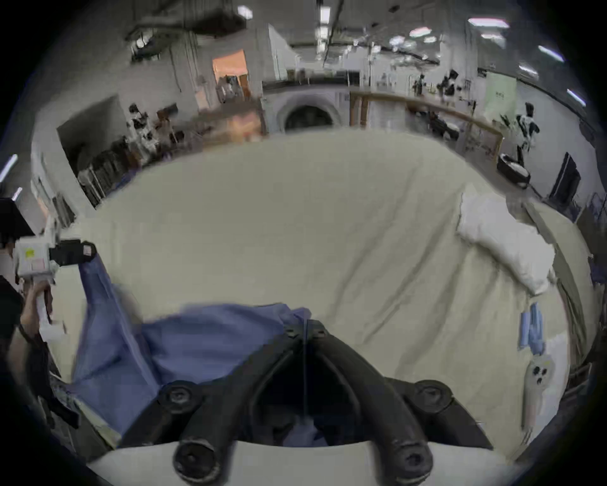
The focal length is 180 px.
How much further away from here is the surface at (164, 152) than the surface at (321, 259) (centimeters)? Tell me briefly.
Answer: 239 cm more distance.
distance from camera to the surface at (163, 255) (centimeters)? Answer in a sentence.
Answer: That's 31 cm.
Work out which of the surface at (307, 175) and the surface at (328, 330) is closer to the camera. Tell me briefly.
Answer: Closer: the surface at (328, 330)
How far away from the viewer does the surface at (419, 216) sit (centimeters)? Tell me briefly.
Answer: 30 cm.
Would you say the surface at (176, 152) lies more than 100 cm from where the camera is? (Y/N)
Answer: Y
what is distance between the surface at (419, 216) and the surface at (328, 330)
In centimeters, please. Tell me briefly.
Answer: About 27 cm.
